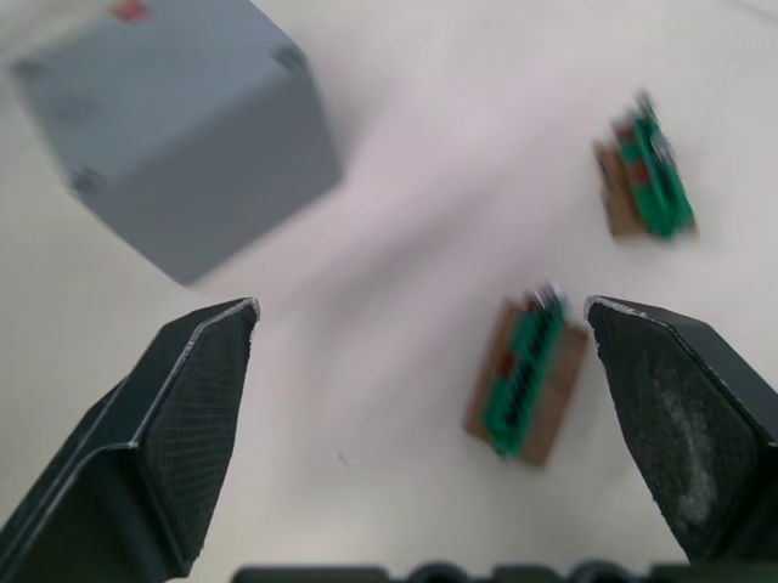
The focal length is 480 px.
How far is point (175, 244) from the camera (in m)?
0.154
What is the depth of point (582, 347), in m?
0.137
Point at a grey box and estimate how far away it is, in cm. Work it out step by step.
Location: (176, 109)
Edge pixels: (72, 189), (305, 58)
Apparent size = √((305 - 72)² + (189 - 58)²) = 267 px
Real size ≈ 7.3 cm
Depth = focal length × real size / apparent size = 480 × 7.3 / 267 = 13.1 cm
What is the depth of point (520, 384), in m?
0.131
